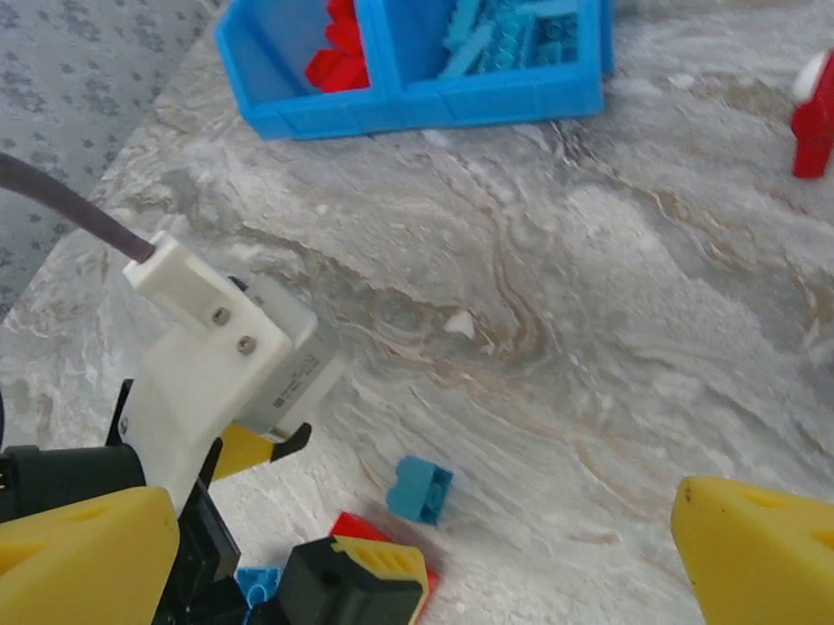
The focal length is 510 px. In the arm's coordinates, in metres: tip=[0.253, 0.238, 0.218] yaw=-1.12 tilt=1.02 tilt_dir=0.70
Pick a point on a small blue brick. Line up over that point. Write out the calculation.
Small blue brick: pixel (420, 490)
Where the gripper would land: (580, 568)
Offset right in the picture ≈ -0.072 m
Offset up in the picture ≈ 0.039 m
Picture right, in the arm's axes = (cos(yaw), sin(yaw)) = (cos(-1.12), sin(-1.12)) = (0.436, -0.900)
Picture up, in the arm's axes = (-sin(yaw), cos(yaw)) = (0.900, 0.436)
Move = offset right * picture right + offset up * picture up = -0.072 * (0.436, -0.900) + 0.039 * (0.900, 0.436) = (0.004, 0.082) m
Target = tip + move = (0.253, 0.238) + (0.004, 0.082) = (0.257, 0.320) m
Length of the move = sqrt(0.004^2 + 0.082^2) = 0.082 m
Lined up to begin with (within 0.02 m)? 0.082 >= 0.02, so no
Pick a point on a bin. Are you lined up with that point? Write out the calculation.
Bin: pixel (430, 107)
Where the gripper would land: (580, 568)
Offset right in the picture ≈ -0.049 m
Offset up in the picture ≈ 0.312 m
Picture right, in the arm's axes = (cos(yaw), sin(yaw)) = (cos(-1.12), sin(-1.12)) = (0.436, -0.900)
Picture up, in the arm's axes = (-sin(yaw), cos(yaw)) = (0.900, 0.436)
Move = offset right * picture right + offset up * picture up = -0.049 * (0.436, -0.900) + 0.312 * (0.900, 0.436) = (0.259, 0.180) m
Target = tip + move = (0.253, 0.238) + (0.259, 0.180) = (0.512, 0.418) m
Length of the move = sqrt(0.259^2 + 0.180^2) = 0.315 m
Lined up (within 0.02 m)? 0.315 >= 0.02, so no
